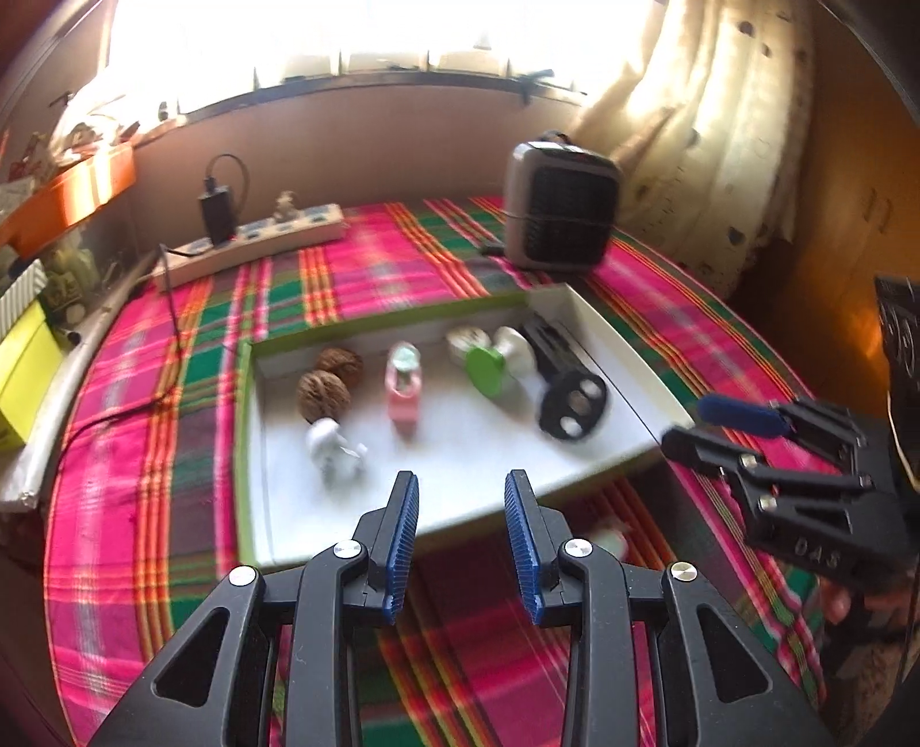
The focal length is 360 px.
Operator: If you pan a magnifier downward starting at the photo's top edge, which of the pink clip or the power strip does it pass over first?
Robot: the power strip
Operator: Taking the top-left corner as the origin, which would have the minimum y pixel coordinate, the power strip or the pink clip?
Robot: the power strip
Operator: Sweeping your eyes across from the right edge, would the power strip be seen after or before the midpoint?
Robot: after
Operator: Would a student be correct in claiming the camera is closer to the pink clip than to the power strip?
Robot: yes
